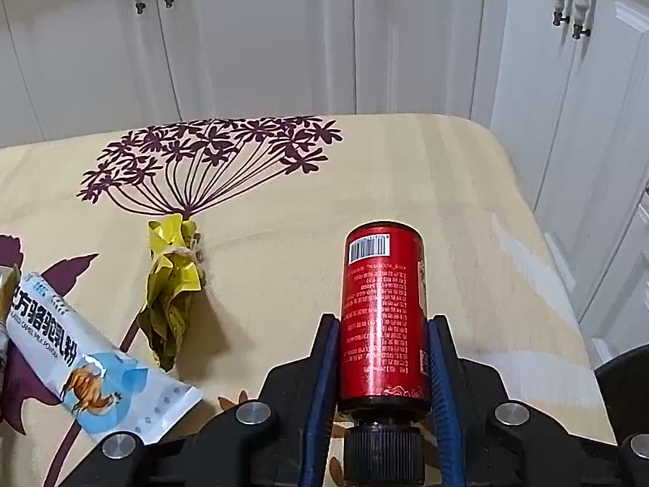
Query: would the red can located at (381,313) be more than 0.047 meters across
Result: no
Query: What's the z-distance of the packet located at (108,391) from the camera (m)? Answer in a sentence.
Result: In camera coordinates, the packet located at (108,391) has a depth of 0.120 meters.
